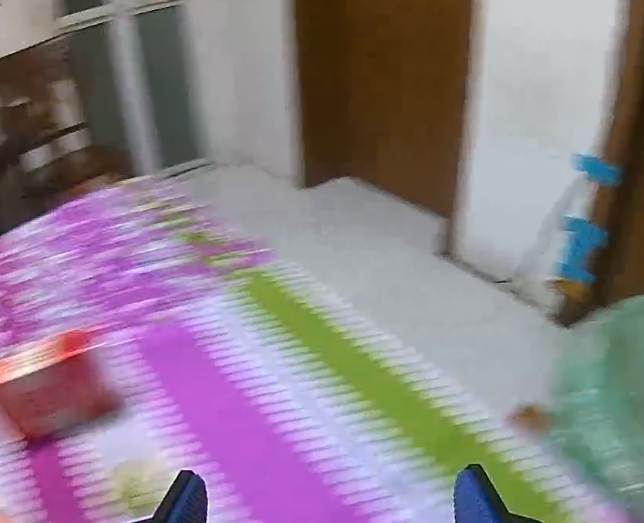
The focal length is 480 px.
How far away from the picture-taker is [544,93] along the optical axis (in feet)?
3.854

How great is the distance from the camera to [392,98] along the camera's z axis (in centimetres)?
189.8

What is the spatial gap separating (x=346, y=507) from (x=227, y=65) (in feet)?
8.252

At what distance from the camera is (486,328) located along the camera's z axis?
1.401 m

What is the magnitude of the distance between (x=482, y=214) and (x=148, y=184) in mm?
1213

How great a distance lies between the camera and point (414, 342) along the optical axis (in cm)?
136.1

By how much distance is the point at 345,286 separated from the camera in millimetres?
1602

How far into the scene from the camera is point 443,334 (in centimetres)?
139.0

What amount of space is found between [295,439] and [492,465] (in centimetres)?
10.5

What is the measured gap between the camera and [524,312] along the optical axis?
145.6 centimetres

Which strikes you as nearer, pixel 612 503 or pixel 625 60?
pixel 612 503

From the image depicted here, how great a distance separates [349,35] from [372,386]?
6.498 ft

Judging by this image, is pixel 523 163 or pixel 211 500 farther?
pixel 523 163

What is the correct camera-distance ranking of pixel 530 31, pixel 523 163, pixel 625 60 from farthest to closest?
1. pixel 523 163
2. pixel 530 31
3. pixel 625 60

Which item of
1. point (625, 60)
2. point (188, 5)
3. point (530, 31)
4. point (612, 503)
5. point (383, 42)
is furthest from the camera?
point (188, 5)

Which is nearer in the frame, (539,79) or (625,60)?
(625,60)

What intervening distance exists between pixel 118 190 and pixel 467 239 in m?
1.300

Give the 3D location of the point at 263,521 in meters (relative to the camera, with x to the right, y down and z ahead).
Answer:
(-0.028, 0.120, 0.196)

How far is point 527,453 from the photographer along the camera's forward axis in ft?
0.713

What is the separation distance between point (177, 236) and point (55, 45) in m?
1.840

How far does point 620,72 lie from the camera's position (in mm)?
970

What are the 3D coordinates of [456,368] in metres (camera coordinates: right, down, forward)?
(0.379, 0.292, 1.273)

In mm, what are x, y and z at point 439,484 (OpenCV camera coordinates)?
(58, 107, 207)
